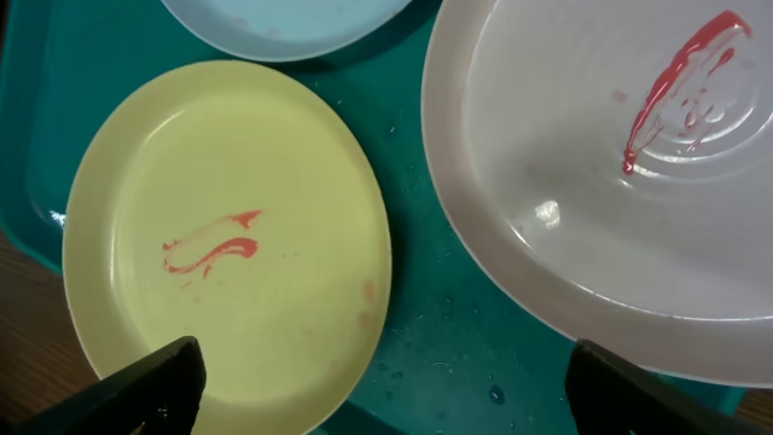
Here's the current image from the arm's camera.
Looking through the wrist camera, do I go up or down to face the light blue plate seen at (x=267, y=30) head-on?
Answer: Up.
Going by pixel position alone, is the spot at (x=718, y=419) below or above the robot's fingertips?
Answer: Below.
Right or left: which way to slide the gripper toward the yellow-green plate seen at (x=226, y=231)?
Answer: Left.
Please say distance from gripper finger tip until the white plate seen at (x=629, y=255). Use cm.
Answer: 10.6 cm.
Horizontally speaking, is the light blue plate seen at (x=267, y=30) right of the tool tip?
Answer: No.
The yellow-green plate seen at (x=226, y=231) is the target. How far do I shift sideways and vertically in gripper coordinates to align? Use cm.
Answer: Left 8.3 cm, down 2.1 cm.
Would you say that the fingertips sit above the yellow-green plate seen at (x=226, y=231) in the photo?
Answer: No.
